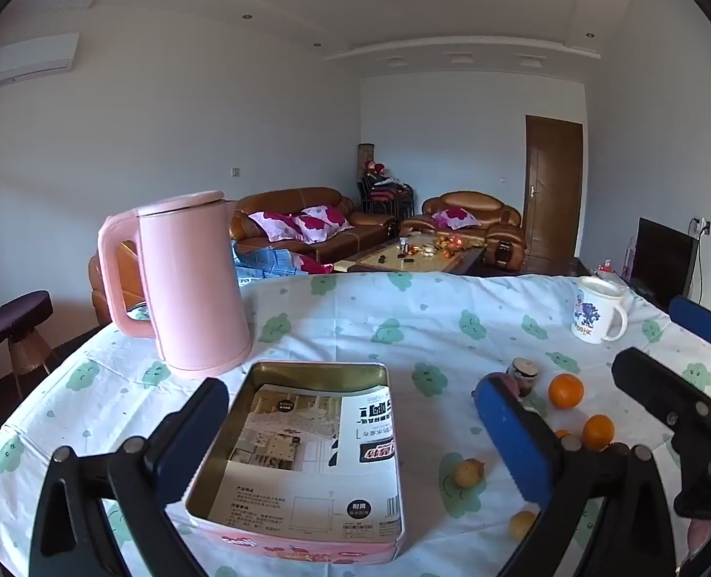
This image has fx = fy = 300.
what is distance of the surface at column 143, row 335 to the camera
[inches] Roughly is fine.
13 in.
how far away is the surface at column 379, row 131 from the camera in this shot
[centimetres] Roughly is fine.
432 cm.
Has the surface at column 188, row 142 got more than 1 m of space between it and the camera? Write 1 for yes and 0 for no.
1
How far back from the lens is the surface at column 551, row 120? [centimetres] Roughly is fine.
308 cm.
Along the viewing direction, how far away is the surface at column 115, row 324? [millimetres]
293 mm.
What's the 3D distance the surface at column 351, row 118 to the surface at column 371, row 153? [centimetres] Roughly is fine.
67 cm.
